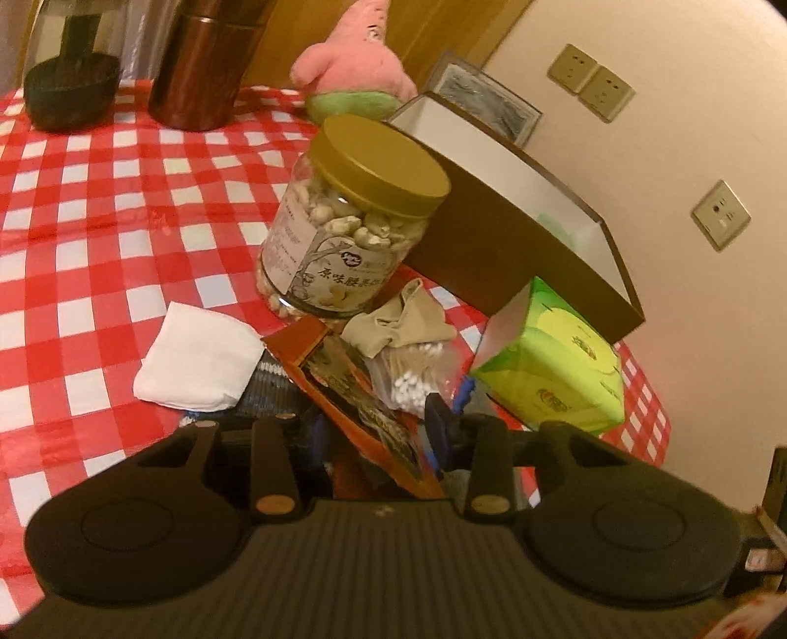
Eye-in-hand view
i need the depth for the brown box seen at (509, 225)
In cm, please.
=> 31.1
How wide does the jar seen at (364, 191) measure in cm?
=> 8.9
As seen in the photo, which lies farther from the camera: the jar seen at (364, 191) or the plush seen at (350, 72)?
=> plush
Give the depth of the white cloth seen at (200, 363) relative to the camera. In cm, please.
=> 19.9
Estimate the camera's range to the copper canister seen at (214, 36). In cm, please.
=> 26.8
